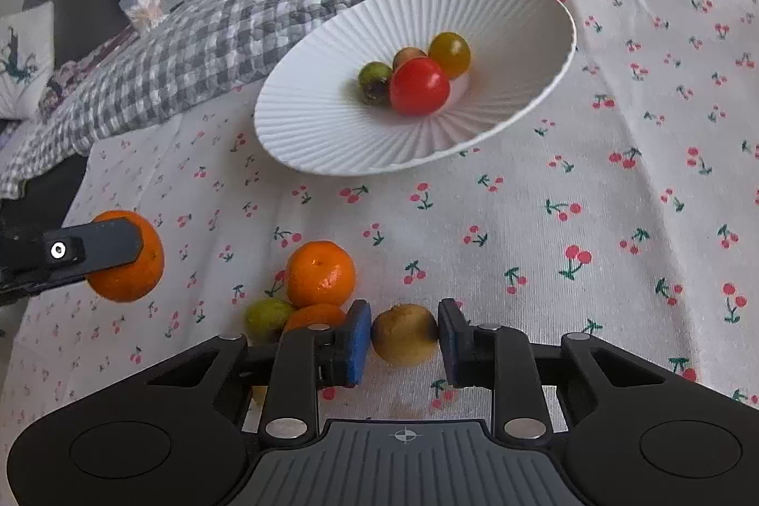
Check whether the width of the glossy red tomato at column 419, row 86 is under 0.05 m.
(A) No (B) Yes
Answer:
B
dist the glossy red tomato at column 419, row 86 to the yellow-green round fruit at column 404, row 333?
(A) 0.161 m (B) 0.280 m
Answer:
A
What's farther from the viewpoint: the yellow-green round fruit at column 404, row 333 or the small brown-green kiwi-like fruit at column 374, row 76?
(A) the small brown-green kiwi-like fruit (B) the yellow-green round fruit
Answer:
A
Please identify which of the cherry-print cloth and the glossy red tomato at column 419, row 86 is nearest the camera.
(A) the glossy red tomato (B) the cherry-print cloth
Answer:
B
Report the depth value at the white ribbed ceramic bowl.
(A) 0.257 m (B) 0.519 m
Answer:
A
